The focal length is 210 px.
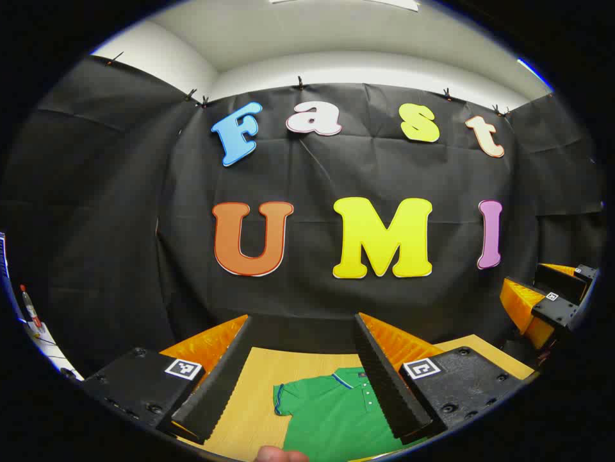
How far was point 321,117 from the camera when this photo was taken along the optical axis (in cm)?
76.7

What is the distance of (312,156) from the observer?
2.413ft

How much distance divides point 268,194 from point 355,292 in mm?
498

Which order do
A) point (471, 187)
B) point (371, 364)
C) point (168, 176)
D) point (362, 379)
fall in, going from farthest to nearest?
point (168, 176)
point (471, 187)
point (362, 379)
point (371, 364)

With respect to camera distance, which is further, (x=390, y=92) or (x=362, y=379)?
(x=390, y=92)

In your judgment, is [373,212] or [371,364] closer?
[371,364]

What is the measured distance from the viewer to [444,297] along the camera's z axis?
0.57 m

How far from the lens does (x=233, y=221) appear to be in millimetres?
723

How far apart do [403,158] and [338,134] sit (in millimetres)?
283

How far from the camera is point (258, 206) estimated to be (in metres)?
0.73

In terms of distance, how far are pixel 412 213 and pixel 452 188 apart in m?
0.22

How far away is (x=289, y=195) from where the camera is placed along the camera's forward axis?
2.390ft

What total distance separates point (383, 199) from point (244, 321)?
0.66m

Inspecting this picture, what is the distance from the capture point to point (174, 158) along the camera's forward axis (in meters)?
0.72

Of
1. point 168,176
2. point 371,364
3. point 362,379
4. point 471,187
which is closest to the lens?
point 371,364

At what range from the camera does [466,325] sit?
1.846 ft

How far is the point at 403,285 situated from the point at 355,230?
26.8cm

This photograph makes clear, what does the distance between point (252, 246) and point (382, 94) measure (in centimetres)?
100.8

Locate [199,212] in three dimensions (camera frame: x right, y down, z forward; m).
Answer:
(-0.425, -0.083, 0.726)

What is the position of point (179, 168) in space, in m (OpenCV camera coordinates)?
(-0.553, -0.309, 0.722)

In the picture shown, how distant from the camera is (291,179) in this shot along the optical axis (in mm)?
739

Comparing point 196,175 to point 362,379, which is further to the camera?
point 196,175

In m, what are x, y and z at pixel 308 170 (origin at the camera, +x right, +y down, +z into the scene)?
(0.004, -0.256, 0.732)
